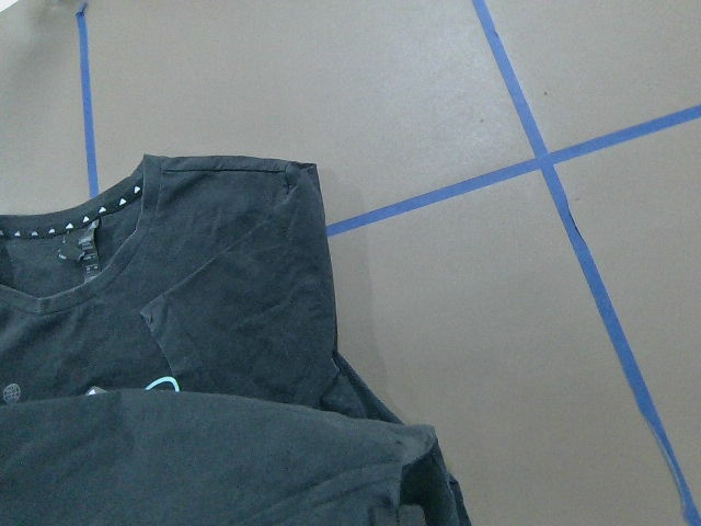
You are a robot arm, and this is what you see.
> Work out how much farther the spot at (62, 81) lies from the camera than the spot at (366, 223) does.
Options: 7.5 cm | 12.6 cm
12.6 cm
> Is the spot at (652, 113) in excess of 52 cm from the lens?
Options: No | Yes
No
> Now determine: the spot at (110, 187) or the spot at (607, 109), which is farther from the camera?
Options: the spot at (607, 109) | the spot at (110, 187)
the spot at (110, 187)
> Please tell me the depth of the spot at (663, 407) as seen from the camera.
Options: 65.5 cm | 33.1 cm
33.1 cm
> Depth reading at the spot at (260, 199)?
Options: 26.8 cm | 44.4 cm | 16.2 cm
44.4 cm
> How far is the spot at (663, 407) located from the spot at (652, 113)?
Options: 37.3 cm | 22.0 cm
22.0 cm
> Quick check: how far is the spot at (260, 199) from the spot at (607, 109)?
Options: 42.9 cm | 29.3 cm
29.3 cm
